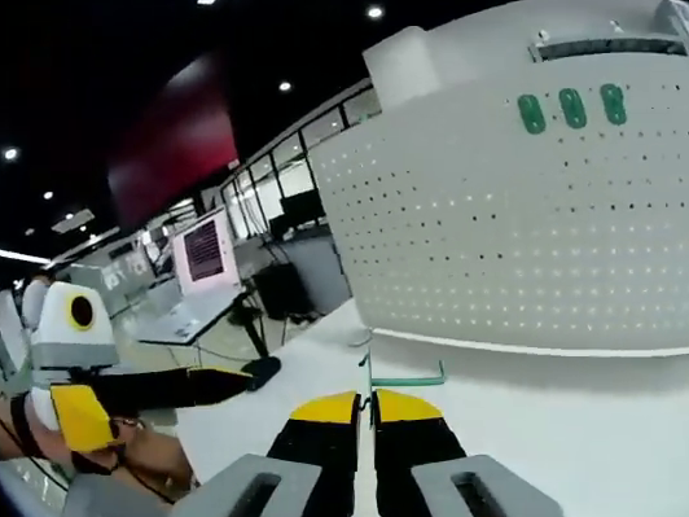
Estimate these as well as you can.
What's the camera depth reading for the white pegboard located at (x=556, y=228) (cm)?
Answer:
24.3 centimeters
What's the camera depth reading for the spot at pixel (x=271, y=257) (cm)?
Answer:
289.0 centimeters
What's the camera depth reading for the spot at pixel (x=205, y=96) (cm)?
Answer:
52.7 centimeters
What's the camera depth reading for the spot at pixel (x=468, y=160) (cm)?
Answer:
29.0 centimeters
